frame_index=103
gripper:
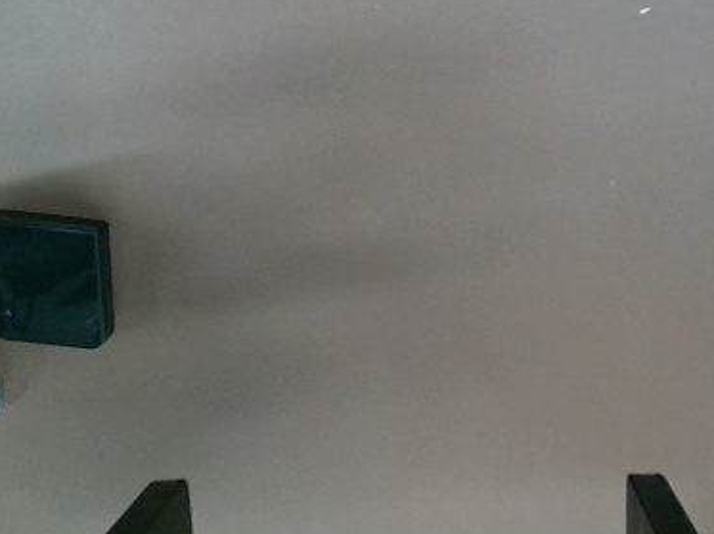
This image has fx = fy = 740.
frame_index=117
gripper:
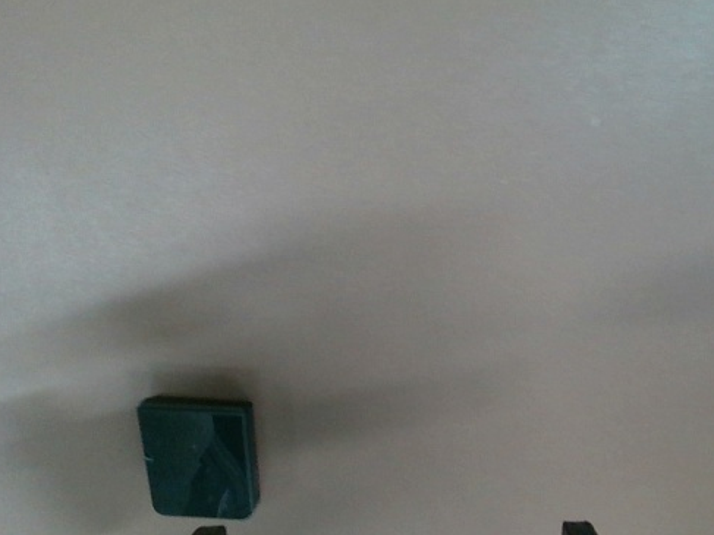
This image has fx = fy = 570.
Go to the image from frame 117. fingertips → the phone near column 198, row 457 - 25.6 cm
